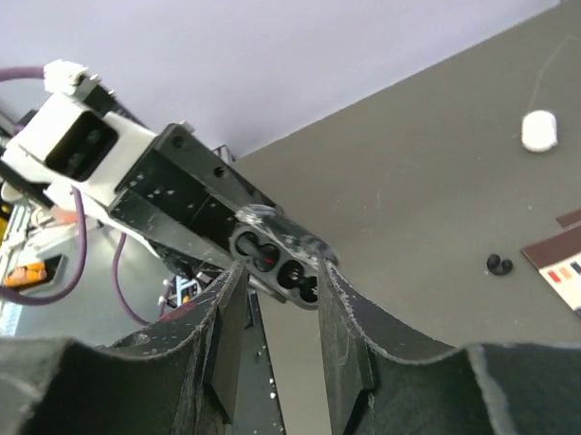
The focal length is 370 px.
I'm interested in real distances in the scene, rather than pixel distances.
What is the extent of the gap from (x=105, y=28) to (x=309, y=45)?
333 millimetres

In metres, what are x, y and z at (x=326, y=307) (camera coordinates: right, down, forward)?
(0.011, 0.028, 0.114)

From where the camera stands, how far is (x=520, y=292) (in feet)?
1.343

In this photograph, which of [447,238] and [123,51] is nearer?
[447,238]

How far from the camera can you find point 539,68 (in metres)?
0.585

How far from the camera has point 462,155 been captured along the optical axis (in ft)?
1.783

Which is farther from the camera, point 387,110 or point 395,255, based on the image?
point 387,110

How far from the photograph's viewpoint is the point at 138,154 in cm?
24.6

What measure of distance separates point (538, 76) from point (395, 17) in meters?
0.256

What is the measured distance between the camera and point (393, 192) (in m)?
0.551

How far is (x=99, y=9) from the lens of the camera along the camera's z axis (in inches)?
21.75

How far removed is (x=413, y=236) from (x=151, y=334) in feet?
1.519

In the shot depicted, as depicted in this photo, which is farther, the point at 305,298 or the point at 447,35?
the point at 447,35

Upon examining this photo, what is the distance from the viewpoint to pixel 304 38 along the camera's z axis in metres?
0.647

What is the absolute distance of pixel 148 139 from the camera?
0.249m

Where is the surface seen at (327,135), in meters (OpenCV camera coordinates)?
(0.067, -0.149, 0.679)

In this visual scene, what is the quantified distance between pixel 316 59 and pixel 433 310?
485mm

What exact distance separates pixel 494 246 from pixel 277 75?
470mm

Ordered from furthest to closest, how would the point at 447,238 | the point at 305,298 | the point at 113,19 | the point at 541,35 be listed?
1. the point at 541,35
2. the point at 113,19
3. the point at 447,238
4. the point at 305,298

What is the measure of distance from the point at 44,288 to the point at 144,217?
0.639 meters

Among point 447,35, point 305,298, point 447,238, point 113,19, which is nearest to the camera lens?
point 305,298

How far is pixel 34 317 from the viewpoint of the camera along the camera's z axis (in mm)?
682

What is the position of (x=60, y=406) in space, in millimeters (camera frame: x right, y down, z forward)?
(-20, 16, 32)
